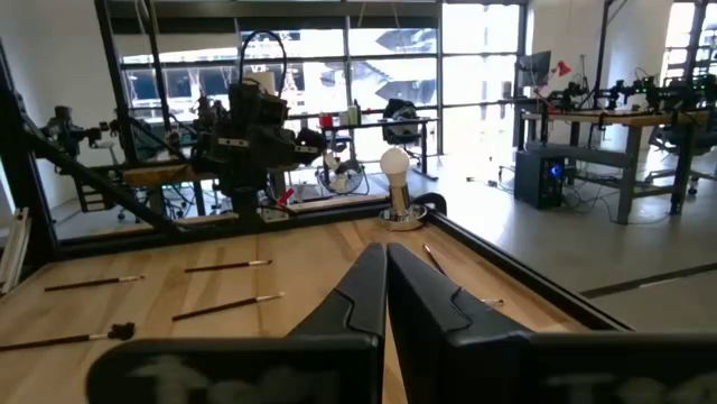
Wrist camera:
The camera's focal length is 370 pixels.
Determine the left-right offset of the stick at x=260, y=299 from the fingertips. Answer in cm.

14.1 centimeters left

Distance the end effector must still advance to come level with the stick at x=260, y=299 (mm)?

318 millimeters

